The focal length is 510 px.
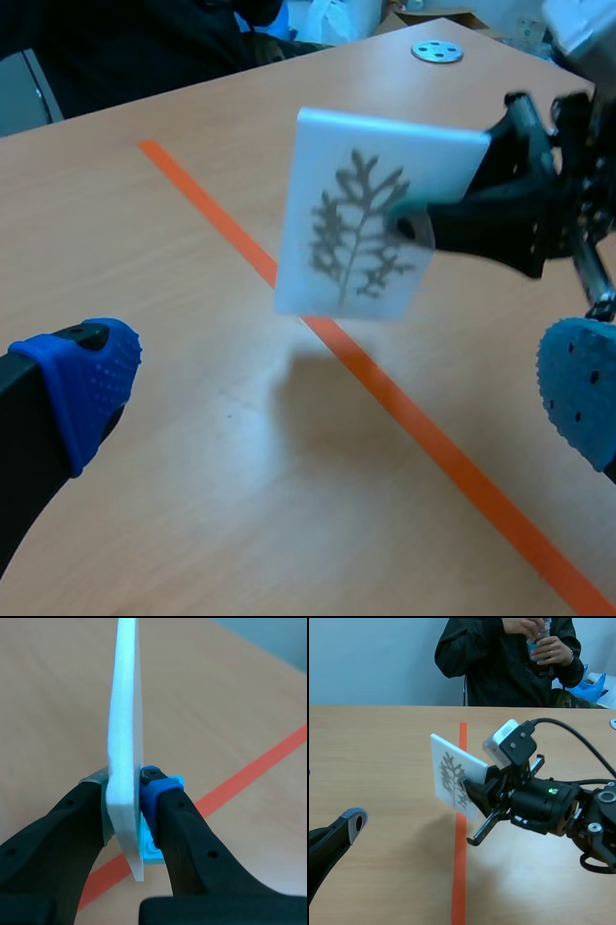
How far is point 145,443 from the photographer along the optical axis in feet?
1.04

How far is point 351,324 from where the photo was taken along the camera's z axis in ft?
1.26

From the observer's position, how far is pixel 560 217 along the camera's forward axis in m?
0.23

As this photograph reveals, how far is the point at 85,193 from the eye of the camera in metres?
0.47

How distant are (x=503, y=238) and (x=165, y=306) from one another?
0.824 ft

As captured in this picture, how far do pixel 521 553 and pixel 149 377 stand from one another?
0.843ft

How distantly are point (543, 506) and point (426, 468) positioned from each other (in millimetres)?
71

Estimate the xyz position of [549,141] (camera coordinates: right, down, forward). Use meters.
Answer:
(0.115, -0.079, 0.241)

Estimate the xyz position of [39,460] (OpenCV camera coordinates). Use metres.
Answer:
(-0.045, 0.026, 0.084)

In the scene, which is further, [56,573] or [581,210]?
[56,573]

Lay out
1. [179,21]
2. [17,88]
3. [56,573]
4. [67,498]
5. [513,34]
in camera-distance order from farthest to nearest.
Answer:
[513,34] > [17,88] > [179,21] > [67,498] > [56,573]

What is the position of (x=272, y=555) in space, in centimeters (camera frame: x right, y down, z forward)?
(-2.0, 13.8, 27.8)

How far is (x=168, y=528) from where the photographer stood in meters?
0.28

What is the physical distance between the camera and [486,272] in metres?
0.43

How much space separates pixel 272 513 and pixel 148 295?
0.20 metres

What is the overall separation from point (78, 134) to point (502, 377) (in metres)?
0.48

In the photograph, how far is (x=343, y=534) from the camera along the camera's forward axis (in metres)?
0.29

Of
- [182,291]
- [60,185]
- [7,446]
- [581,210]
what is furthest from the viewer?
[60,185]

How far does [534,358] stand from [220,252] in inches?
10.30

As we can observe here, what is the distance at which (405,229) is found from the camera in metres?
0.28

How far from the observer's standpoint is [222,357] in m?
0.36

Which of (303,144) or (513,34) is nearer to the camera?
(303,144)

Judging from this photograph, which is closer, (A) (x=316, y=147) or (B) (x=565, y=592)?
(A) (x=316, y=147)
